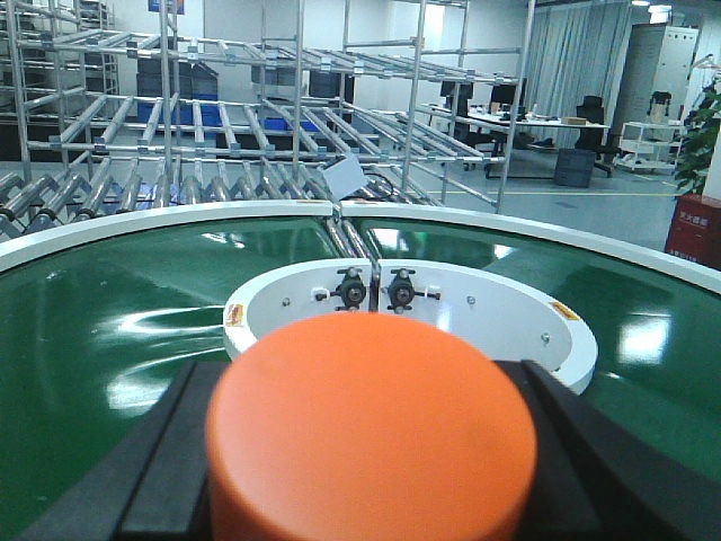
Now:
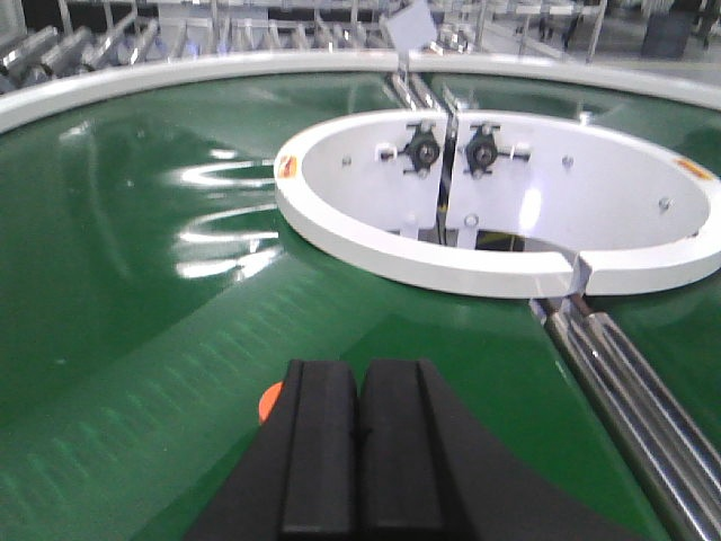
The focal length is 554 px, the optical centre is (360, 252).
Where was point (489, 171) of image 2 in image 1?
[408, 307]
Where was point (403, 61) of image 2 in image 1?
[337, 207]
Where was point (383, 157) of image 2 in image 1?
[318, 298]
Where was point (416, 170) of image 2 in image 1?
[346, 307]
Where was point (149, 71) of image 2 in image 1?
[108, 221]
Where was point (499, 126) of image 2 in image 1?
[414, 271]
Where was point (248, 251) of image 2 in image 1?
hidden
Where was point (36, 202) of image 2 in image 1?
[9, 351]
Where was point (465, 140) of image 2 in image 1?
[387, 282]
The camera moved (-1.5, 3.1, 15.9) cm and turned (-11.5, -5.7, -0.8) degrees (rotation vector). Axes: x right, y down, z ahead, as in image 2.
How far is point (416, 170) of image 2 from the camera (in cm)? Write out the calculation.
In image 1: (346, 307)
Lens distortion: small
With the camera's turn undone = (346, 307) rotated by (11.5, 5.7, 0.8) degrees = (401, 196)
Parallax in y = 196 - 170 = 26 px
Pixels from centre = 196 - 252 = -56 px
Depth = (focal length * move down - pixels from centre * move ahead) / parallax = (554 * 3.1 - (-56) * 15.9) / 26 = (1717.4 - (-890.4)) / 26 = 2607.8 / 26 = 100.3 cm
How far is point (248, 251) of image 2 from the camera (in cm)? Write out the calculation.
In image 1: hidden, so can't triangulate
Estimated depth ≈ 63.3 cm
